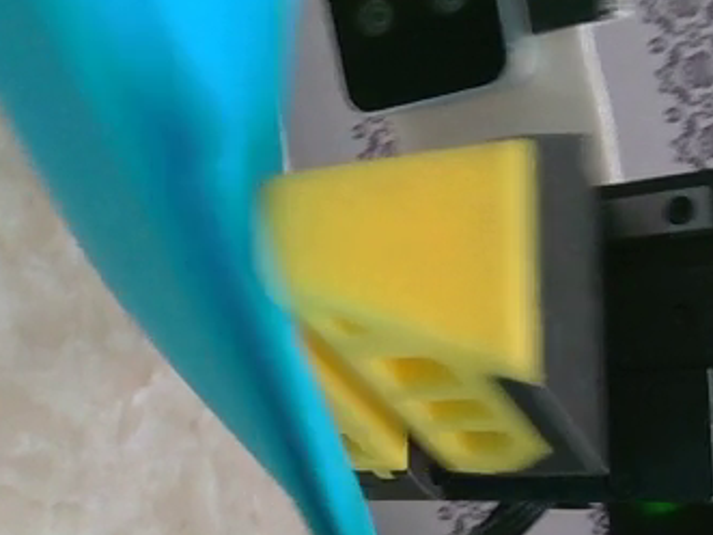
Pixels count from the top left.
1. Under 300 mm from the camera, the surface at 259,516?
No.
2. what is distance of the surface at 421,464 to the camera
~151 mm.
3. distance the surface at 197,473 and the surface at 119,328
~91 mm.
4. At what distance from the camera does the surface at 550,119 appear?
~171 mm.
5. Hey, which is nearer the camera, the surface at 20,503 or the surface at 119,328?
The surface at 20,503.
